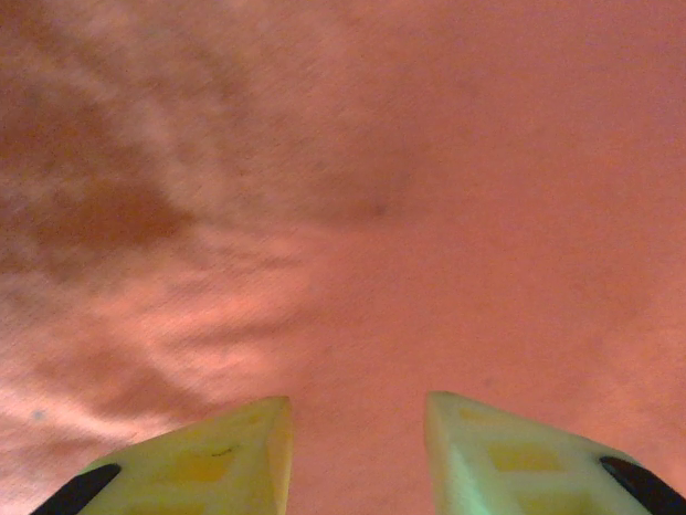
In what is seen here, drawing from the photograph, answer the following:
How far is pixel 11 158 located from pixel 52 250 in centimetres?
2.6

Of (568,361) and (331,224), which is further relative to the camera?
(568,361)

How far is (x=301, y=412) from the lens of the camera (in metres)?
0.149

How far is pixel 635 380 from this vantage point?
180 millimetres

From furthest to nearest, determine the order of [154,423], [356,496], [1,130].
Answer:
[356,496] → [154,423] → [1,130]

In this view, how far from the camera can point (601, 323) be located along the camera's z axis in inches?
6.63

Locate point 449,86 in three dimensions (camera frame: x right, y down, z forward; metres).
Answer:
(0.033, -0.053, 0.134)

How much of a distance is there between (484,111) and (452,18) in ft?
0.097

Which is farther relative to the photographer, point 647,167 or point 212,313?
point 647,167

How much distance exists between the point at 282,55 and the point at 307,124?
0.020 m

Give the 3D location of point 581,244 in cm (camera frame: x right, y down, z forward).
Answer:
(8.9, -0.5, 15.8)

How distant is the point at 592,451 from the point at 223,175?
11.0cm

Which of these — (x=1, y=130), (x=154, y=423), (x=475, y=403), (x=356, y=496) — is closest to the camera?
(x=475, y=403)

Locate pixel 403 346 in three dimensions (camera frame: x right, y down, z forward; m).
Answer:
(0.021, 0.031, 0.152)

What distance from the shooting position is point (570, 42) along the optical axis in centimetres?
13.9

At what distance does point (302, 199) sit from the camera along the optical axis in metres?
0.132

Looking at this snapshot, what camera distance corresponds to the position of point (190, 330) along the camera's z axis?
5.29 inches

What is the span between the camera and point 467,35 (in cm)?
13.2

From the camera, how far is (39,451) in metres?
0.133

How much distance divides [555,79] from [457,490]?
0.132 metres

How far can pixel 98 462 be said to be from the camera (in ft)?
0.221

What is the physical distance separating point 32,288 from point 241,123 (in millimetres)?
76

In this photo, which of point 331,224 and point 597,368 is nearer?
point 331,224
